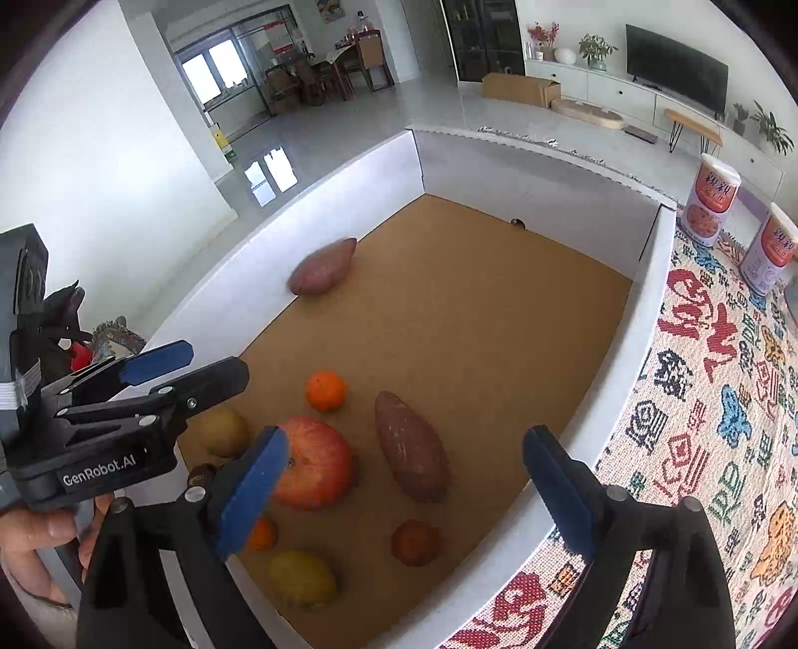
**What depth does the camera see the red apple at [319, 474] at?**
Close to 17 centimetres.

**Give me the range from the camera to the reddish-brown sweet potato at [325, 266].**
I'd estimate 30 centimetres.

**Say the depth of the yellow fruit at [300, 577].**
Around 15 centimetres.

